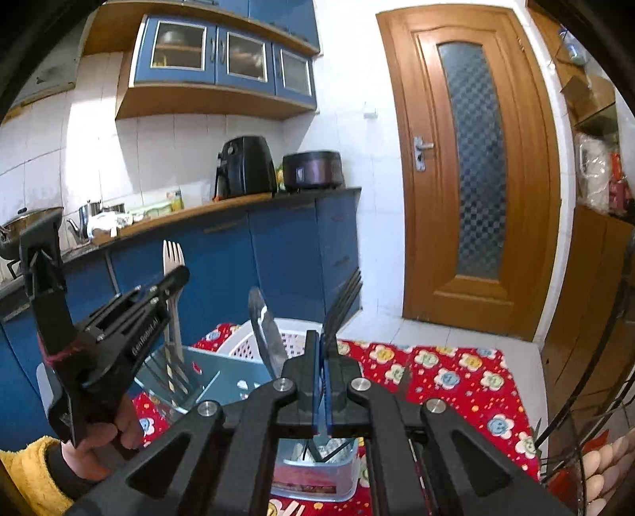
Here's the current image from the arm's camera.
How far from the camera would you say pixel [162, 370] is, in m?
about 0.190 m

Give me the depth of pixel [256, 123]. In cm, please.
about 127.1 cm

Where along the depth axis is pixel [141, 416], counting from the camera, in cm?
about 25.1 cm

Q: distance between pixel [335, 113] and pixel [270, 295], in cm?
about 113.2 cm

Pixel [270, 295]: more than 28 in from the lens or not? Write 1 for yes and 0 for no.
1

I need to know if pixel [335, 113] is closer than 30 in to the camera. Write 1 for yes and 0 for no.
0

